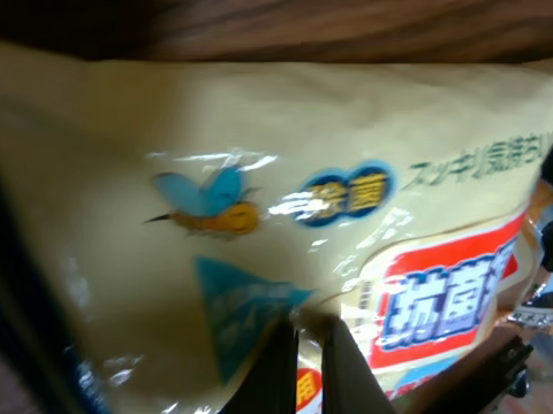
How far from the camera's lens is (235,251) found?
0.10 m

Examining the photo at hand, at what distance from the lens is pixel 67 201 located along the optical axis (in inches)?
3.09

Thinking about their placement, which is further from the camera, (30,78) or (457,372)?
(457,372)

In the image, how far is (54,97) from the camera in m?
0.07

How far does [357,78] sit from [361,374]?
0.07 metres

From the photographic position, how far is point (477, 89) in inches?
4.09

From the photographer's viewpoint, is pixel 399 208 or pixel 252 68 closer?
pixel 252 68

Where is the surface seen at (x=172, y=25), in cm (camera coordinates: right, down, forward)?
(-1.8, -3.2, 6.6)

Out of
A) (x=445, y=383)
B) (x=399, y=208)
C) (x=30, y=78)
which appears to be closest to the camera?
(x=30, y=78)

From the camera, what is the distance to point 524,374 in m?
0.39

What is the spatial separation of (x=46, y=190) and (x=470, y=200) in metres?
0.12

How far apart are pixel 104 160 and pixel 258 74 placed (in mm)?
36

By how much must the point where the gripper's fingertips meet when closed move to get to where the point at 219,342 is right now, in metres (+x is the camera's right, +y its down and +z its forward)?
(-0.022, 0.005, 0.015)

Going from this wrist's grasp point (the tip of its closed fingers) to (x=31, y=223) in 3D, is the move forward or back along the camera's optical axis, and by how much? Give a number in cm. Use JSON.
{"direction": "back", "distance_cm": 1.7}

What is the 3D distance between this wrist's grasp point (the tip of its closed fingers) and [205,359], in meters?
0.03

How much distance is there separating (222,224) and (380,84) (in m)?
0.05

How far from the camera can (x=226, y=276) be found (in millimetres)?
102

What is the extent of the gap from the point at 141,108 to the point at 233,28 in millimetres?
23

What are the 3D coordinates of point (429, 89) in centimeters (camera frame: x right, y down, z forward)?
(4.1, -3.2, 9.9)

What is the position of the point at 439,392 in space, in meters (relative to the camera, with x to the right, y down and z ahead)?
(0.149, 0.170, 0.329)

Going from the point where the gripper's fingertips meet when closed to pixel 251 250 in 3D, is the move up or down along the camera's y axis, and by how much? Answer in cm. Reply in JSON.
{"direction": "up", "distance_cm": 2.2}

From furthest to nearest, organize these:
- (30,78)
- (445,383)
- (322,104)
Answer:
(445,383), (322,104), (30,78)

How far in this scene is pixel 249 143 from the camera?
8.6 cm

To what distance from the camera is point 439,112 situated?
100mm

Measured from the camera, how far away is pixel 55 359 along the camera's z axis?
0.322 feet

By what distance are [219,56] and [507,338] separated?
1.370 ft

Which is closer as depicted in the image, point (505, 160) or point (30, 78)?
point (30, 78)
